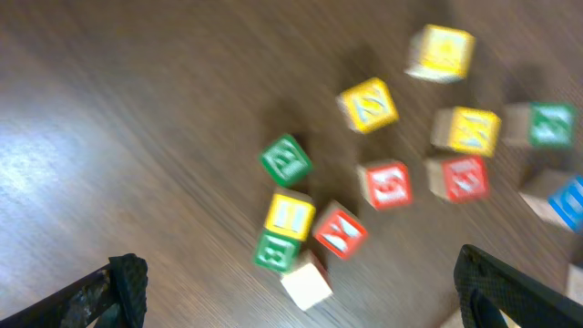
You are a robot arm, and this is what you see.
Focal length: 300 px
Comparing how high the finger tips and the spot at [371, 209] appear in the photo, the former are lower.
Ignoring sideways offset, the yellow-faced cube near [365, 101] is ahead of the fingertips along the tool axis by 0.15 m.
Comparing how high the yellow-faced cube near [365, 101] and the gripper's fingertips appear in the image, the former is higher.
